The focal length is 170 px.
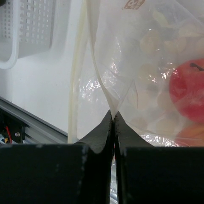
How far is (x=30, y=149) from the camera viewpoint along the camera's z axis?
1.42 inches

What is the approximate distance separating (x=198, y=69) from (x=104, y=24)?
0.566 ft

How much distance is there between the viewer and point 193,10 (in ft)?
0.725

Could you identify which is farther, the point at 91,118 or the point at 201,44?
the point at 91,118

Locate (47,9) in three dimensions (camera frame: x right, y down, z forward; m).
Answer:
(-0.102, -0.174, 0.318)

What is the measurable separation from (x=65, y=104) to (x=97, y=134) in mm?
281

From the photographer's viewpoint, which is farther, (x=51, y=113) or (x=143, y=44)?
(x=51, y=113)

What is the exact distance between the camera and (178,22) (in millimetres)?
232

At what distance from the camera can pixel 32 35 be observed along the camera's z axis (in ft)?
0.973

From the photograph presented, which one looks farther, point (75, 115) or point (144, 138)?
point (75, 115)

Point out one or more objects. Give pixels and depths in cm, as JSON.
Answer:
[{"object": "zip-top bag", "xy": [145, 51], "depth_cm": 26.2}, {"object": "red fruit", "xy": [201, 89], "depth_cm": 22.1}, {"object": "pale strip", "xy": [77, 86], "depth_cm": 34.5}]

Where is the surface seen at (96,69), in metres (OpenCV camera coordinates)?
(-0.010, -0.060, 0.311)

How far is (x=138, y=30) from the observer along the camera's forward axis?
0.262 metres

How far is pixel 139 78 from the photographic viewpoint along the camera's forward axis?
0.906 ft

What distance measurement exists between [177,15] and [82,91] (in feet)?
0.692

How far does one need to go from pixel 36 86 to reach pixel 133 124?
25.3 centimetres

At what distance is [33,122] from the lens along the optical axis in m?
0.442

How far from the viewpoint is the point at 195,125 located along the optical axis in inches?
9.38
